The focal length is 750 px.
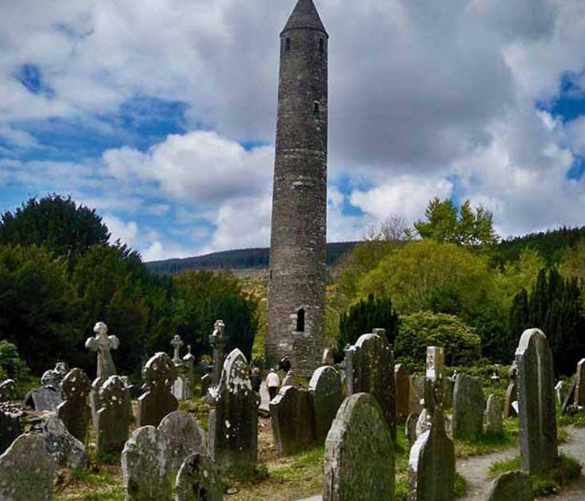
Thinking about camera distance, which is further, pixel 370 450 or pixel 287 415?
pixel 287 415

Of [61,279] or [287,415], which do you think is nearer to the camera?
[287,415]

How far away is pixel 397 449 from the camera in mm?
10035

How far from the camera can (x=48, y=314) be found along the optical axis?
25159mm

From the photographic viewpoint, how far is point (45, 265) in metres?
26.2

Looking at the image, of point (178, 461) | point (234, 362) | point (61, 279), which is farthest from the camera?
point (61, 279)

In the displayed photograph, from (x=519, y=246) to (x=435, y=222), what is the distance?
49.4ft

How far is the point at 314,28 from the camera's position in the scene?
32.1 metres

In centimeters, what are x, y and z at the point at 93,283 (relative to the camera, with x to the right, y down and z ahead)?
(-816, 134, 3059)

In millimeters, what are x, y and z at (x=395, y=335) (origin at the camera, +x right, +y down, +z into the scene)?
(3967, 3284, 28895)

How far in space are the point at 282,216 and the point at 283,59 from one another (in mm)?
6892

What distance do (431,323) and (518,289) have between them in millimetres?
11171

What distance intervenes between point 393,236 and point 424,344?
25068 millimetres

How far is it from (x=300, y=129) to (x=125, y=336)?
1111 centimetres

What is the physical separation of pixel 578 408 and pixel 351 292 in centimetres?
3415

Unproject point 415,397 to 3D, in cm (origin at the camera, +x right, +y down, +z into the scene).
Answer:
(223, 267, 1356)

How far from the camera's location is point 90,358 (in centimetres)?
2636

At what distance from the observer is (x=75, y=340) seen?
25425 mm

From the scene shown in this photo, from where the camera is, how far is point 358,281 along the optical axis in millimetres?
45228

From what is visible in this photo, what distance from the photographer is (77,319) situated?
27052 mm

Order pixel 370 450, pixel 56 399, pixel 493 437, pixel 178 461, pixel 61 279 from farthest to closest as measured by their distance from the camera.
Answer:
pixel 61 279, pixel 56 399, pixel 493 437, pixel 178 461, pixel 370 450

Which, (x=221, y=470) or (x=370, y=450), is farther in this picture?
(x=221, y=470)

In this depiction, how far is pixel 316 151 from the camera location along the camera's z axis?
3138 centimetres
